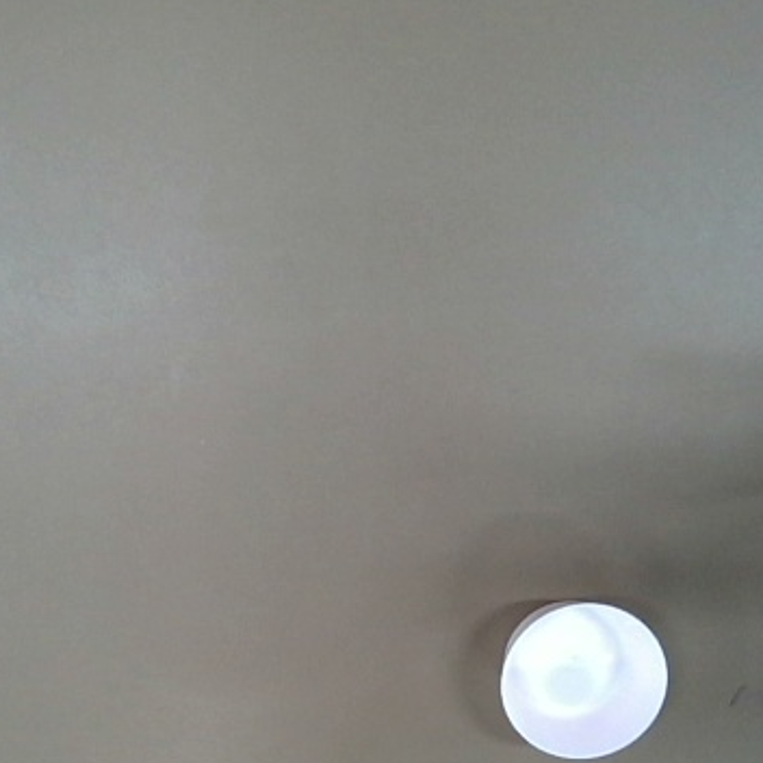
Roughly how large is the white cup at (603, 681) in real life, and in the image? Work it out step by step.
Actual size ≈ 12.5 cm
Edges: (499, 681), (668, 681)
Size in the image = 668 − 499 = 169 px
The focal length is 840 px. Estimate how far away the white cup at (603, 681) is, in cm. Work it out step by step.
Depth = focal length × actual size ÷ size in the image = 840 × 12.5 ÷ 169 = 62.1 cm
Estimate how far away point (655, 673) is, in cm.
62.6
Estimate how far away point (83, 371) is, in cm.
61.9
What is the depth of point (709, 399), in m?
0.60
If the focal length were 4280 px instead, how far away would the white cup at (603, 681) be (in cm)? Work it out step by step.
Depth = focal length × actual size ÷ size in the image = 4280 × 12.5 ÷ 169 = 316.6 cm
